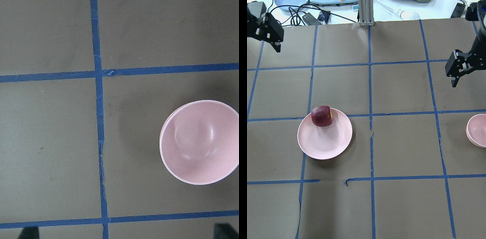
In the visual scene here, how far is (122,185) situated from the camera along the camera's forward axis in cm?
45.5

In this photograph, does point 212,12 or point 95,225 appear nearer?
point 212,12

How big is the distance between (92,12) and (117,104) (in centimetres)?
13.4

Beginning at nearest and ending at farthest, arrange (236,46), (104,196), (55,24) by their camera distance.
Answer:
(55,24) < (236,46) < (104,196)

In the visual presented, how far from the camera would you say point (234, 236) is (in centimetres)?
13.0

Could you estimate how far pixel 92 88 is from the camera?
1.381 ft

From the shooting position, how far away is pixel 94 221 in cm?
46.3

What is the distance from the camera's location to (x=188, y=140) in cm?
44.3

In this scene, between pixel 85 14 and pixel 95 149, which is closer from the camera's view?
pixel 85 14

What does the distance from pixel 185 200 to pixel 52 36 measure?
1.075 ft

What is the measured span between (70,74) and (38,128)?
95 millimetres

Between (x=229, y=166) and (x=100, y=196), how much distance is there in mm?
199

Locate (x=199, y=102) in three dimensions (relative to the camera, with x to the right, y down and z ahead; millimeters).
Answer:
(106, -22, 388)

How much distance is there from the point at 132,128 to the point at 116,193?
0.11m

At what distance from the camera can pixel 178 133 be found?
17.31 inches

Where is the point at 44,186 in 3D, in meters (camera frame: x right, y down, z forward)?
(-0.119, 0.107, 0.445)

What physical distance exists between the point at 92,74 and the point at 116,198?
20.0cm

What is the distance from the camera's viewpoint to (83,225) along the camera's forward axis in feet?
1.52

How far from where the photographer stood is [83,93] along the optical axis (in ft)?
1.38

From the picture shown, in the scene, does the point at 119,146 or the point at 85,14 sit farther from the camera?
the point at 119,146

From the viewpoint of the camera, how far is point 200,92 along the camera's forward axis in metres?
0.43

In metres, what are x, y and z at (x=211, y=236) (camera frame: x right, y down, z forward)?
(0.155, 0.198, 0.484)

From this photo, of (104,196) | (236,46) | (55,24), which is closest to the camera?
(55,24)
